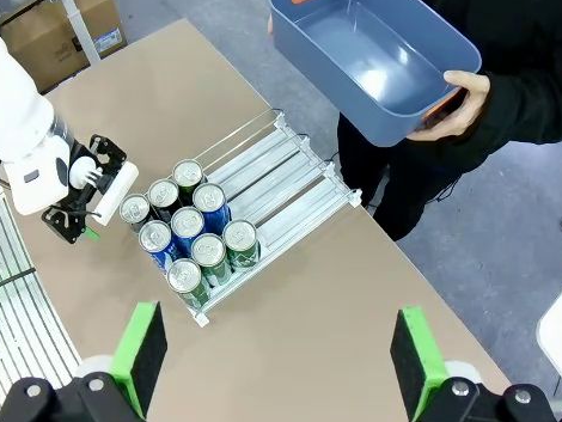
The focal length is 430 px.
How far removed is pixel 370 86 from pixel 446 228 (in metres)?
1.325

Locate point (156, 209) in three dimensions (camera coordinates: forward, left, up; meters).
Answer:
(0.697, 0.208, 0.001)

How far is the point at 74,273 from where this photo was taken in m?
0.753

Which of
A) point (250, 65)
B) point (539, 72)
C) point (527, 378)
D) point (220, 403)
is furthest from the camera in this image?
point (250, 65)

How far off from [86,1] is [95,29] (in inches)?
6.05

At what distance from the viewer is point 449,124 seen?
55.3cm

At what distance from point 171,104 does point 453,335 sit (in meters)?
0.746

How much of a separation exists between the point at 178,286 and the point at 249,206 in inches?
9.80

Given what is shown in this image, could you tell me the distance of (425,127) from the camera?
0.583 m

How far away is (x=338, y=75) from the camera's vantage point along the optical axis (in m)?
0.551

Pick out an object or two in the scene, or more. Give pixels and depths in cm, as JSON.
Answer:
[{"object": "cans", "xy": [190, 227], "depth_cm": 64.4}, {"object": "dispenser", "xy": [279, 167], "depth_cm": 84.4}]

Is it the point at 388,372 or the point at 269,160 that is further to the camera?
the point at 269,160

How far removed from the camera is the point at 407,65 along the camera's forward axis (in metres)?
0.630

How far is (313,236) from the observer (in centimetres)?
79.2

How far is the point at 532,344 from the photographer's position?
5.188ft

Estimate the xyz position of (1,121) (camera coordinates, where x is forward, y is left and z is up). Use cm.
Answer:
(35.8, 27.7, 8.7)

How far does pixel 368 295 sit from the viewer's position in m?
0.750

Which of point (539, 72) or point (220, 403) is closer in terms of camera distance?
point (539, 72)
